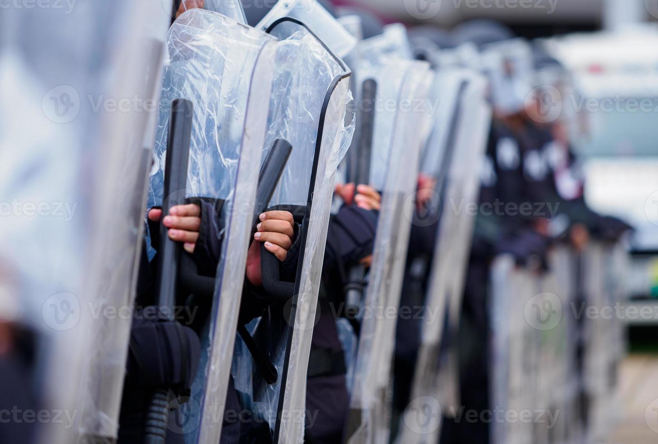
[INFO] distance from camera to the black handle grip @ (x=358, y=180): 236 cm
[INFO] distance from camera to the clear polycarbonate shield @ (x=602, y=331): 445 cm
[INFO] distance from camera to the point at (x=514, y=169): 390 cm
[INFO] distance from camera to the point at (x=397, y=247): 233 cm
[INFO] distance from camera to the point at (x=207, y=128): 187 cm
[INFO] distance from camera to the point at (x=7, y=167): 157 cm
